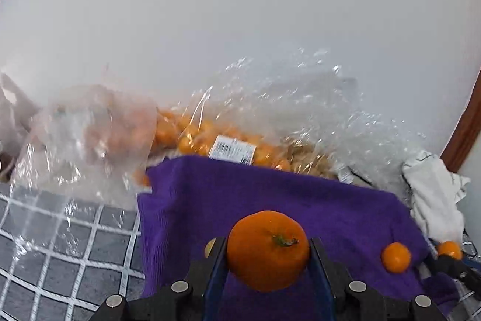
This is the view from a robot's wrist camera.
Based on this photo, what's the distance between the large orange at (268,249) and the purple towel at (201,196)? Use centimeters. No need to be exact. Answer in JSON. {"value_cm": 15}
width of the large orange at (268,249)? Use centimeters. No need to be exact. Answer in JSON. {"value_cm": 4}
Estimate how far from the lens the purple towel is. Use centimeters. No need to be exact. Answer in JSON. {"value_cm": 23}
